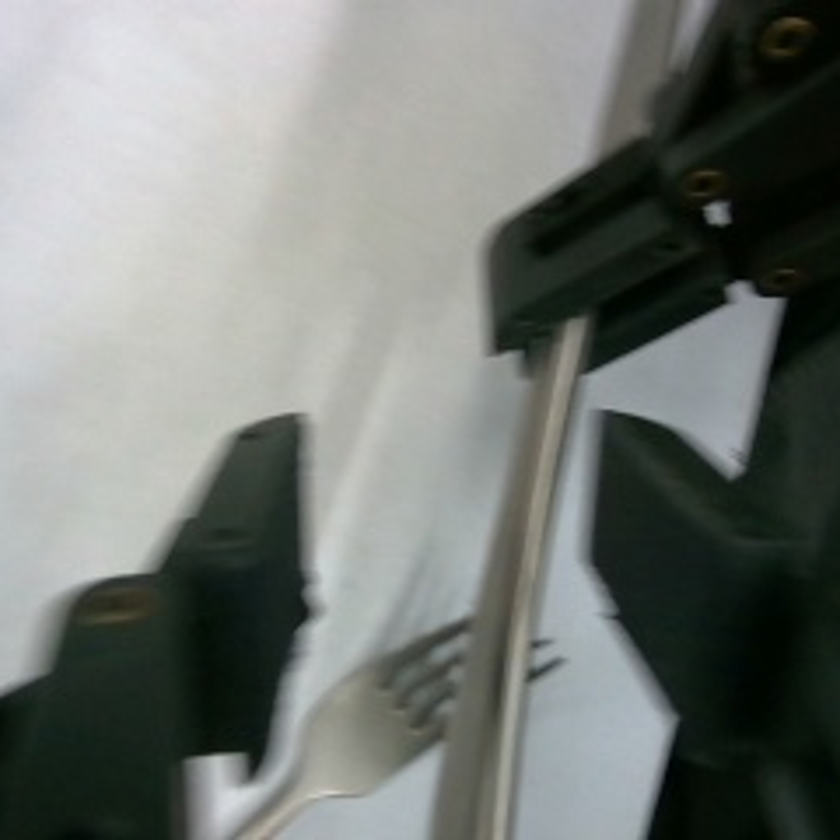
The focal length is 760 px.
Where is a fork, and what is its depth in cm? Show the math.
Pixel: (376, 726)
Edge pixels: (326, 696), (387, 777)
Size in the image = √((387 − 326)² + (777 − 696)²) = 101 px
Physical size ≈ 2.3 cm
Depth = focal length × physical size / size in the image = 760 × 2.3 / 101 = 17.3 cm
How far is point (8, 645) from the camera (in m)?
0.165
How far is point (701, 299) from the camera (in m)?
0.130
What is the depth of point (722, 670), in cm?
7.3
